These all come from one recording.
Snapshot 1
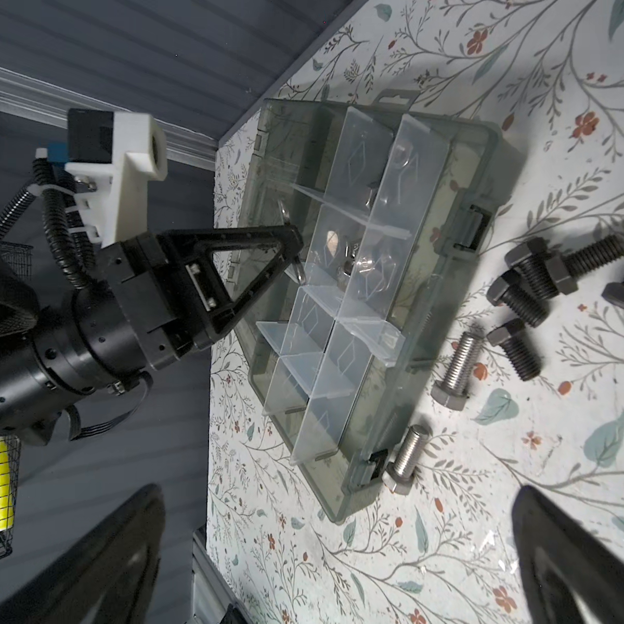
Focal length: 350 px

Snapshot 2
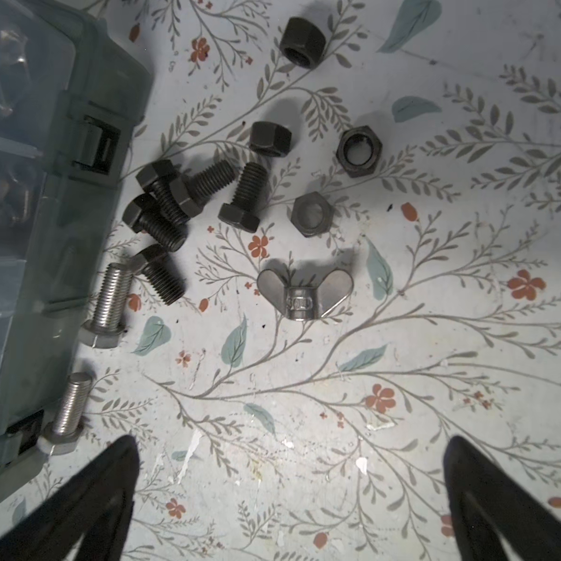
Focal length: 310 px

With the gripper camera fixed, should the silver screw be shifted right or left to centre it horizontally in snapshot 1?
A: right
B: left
B

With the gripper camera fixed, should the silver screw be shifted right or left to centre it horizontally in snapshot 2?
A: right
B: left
A

